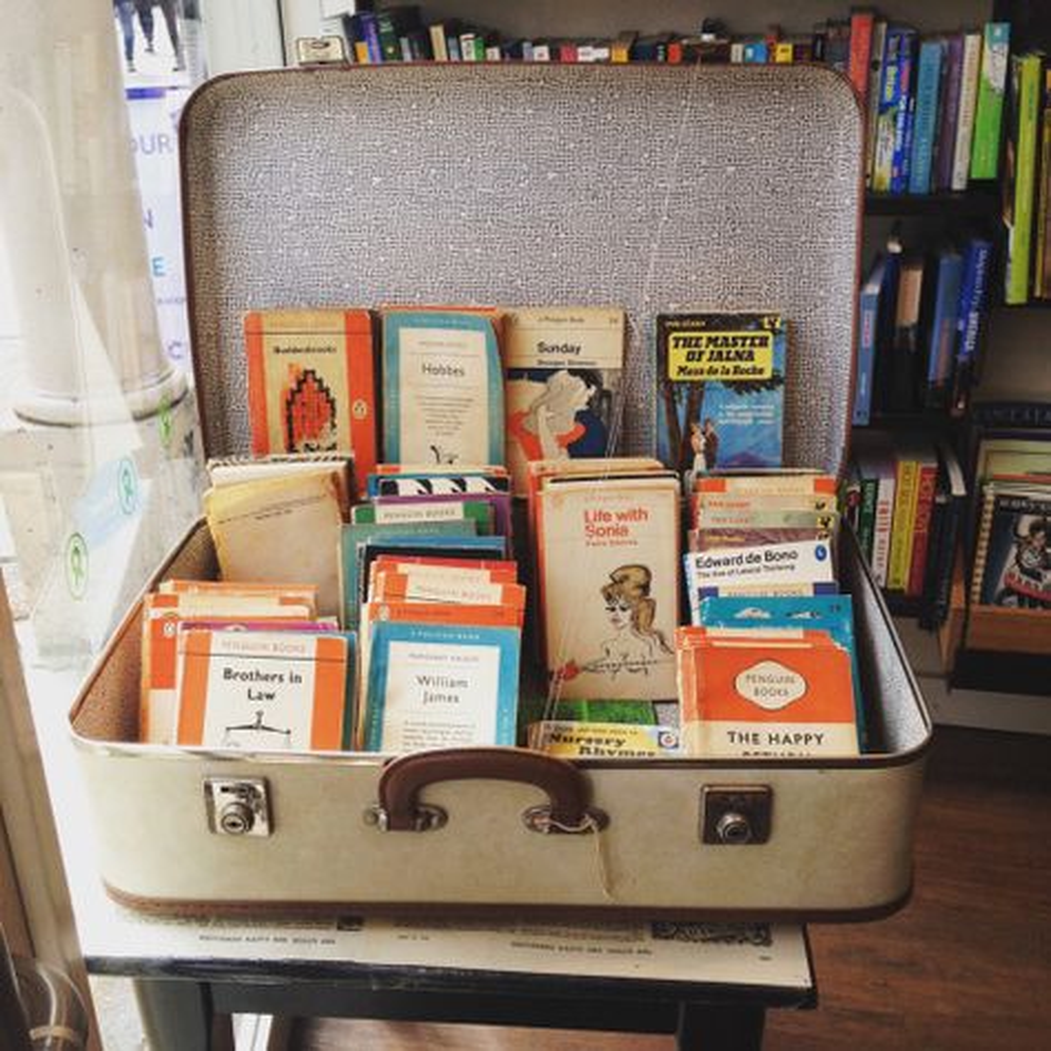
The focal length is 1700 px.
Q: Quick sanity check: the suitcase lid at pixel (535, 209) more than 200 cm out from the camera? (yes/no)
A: no
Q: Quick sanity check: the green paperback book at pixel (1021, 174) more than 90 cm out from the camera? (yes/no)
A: yes
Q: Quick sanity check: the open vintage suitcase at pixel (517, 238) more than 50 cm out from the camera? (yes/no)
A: yes
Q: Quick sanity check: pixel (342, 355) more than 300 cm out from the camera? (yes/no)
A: no
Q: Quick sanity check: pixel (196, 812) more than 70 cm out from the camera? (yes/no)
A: yes
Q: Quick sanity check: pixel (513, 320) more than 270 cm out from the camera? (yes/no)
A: no
